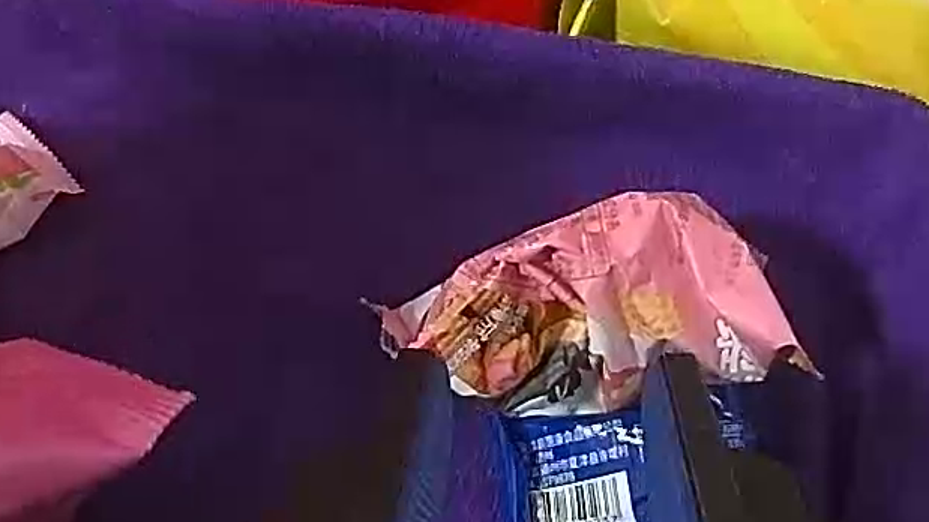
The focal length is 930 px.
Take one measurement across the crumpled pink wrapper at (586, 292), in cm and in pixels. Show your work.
Actual span ≈ 4.0 cm
Opposite edges: (572, 215), (607, 405)
Span in the image = √((607 − 572)² + (405 − 215)²) = 193 px
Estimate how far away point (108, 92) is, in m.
0.259
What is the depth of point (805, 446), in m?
0.196
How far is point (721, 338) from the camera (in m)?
0.172
